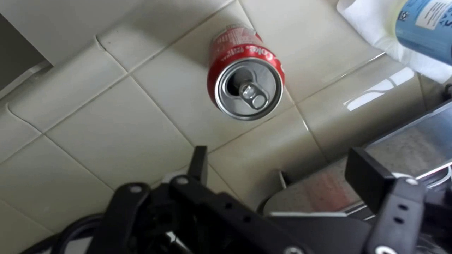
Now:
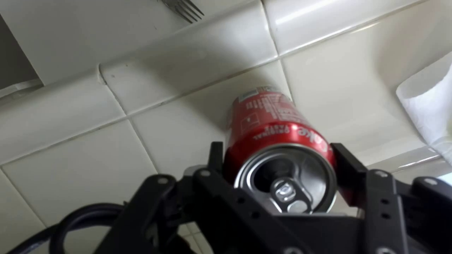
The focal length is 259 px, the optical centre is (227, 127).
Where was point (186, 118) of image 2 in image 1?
[176, 65]
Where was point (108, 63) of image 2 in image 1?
[103, 32]
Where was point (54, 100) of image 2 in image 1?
[70, 72]
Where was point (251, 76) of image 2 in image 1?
[219, 17]
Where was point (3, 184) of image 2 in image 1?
[50, 147]
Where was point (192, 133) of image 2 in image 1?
[183, 76]
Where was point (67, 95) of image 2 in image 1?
[79, 65]
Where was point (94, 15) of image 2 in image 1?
out of view
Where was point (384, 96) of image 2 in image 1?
[329, 12]
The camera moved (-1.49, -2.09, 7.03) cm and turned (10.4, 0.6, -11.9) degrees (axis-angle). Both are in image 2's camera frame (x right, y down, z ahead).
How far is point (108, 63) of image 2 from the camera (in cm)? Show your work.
Same point in image 1: (103, 32)
Lens distortion: small
Without the rotation = (103, 32) rotated by (-10.4, -0.6, 11.9) degrees = (123, 60)
Shift in x = 123 - 108 = 15 px
Pixels from centre = 123 - 227 = -104 px
Depth = (focal length * move right - pixels from centre * move ahead) / shift = (259 * (-1.49) - (-104) * 7.03) / 15 = (-385.91 - (-731.12)) / 15 = 345.21 / 15 = 23.0 cm
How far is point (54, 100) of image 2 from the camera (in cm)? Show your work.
Same point in image 1: (70, 72)
Lens distortion: small
Without the rotation = (70, 72) rotated by (-10.4, -0.6, 11.9) degrees = (81, 89)
Shift in x = 81 - 54 = 27 px
Pixels from centre = 81 - 227 = -146 px
Depth = (focal length * move right - pixels from centre * move ahead) / shift = (259 * (-1.49) - (-146) * 7.03) / 27 = (-385.91 - (-1026.38)) / 27 = 640.47 / 27 = 23.7 cm
